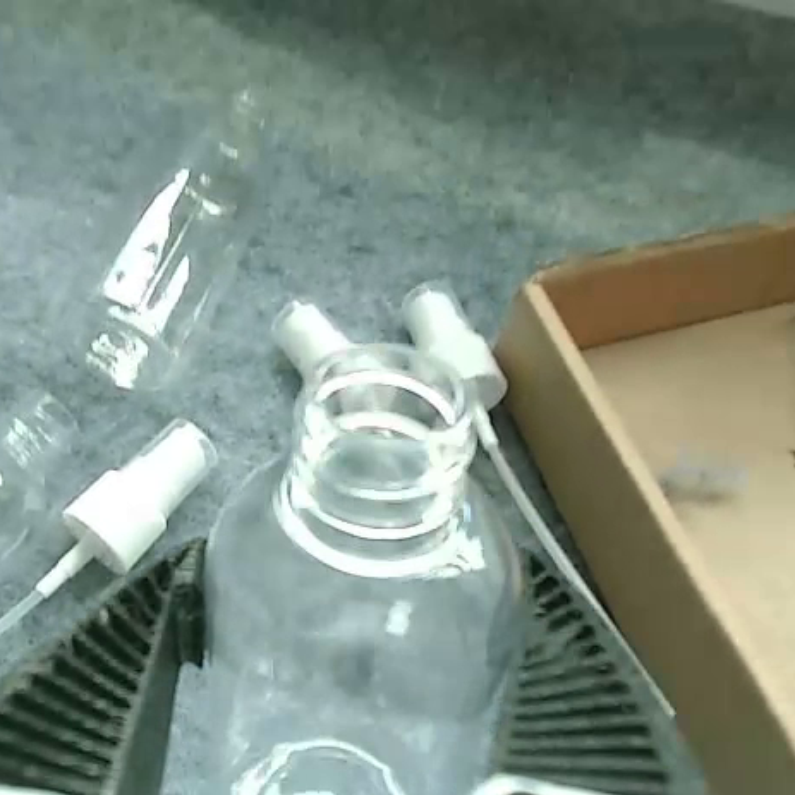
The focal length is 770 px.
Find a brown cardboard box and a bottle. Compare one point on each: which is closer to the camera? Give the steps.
Brown cardboard box: at (651, 356), depth ≈ 25.0 cm
Bottle: at (364, 579), depth ≈ 10.3 cm
Compare the depths: 10.3 < 25.0
Answer: bottle
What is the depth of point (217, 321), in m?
0.251
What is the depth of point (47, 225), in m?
0.267
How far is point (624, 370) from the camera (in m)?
0.247
